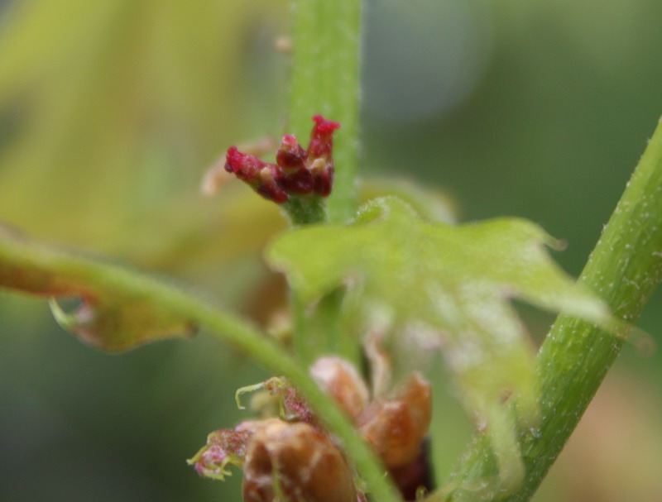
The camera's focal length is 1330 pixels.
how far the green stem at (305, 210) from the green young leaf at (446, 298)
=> 1 centimeter
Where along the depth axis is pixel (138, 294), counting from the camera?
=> 5 centimeters
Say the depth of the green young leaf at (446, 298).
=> 4 centimeters
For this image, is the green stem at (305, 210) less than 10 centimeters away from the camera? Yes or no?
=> Yes
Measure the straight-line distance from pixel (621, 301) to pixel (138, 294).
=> 2 centimeters
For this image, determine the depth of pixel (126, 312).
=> 5 centimeters
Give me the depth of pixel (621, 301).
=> 5 centimeters
